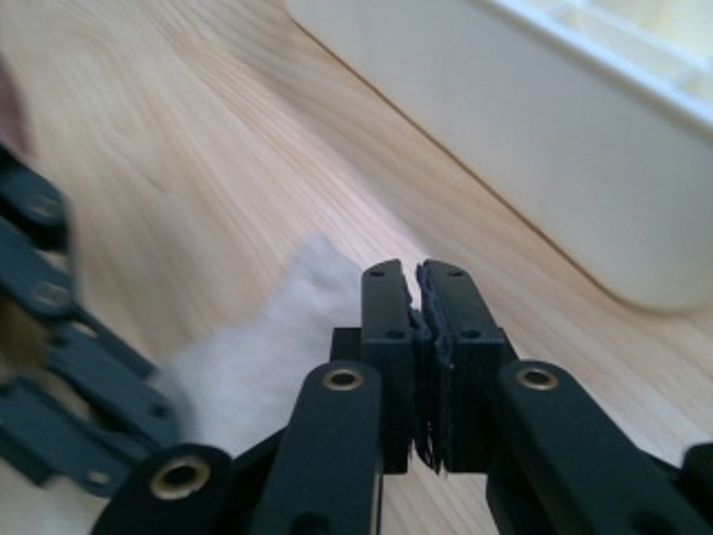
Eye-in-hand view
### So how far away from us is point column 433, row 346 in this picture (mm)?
81

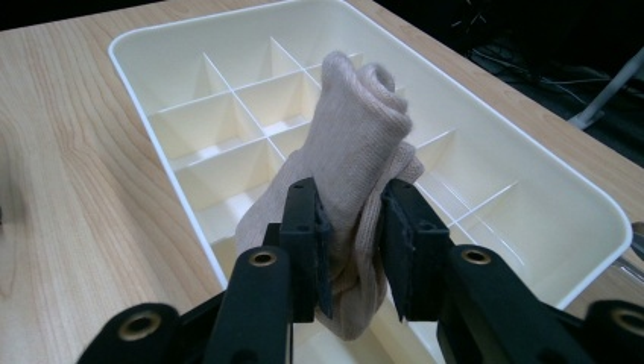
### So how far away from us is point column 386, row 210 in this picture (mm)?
88

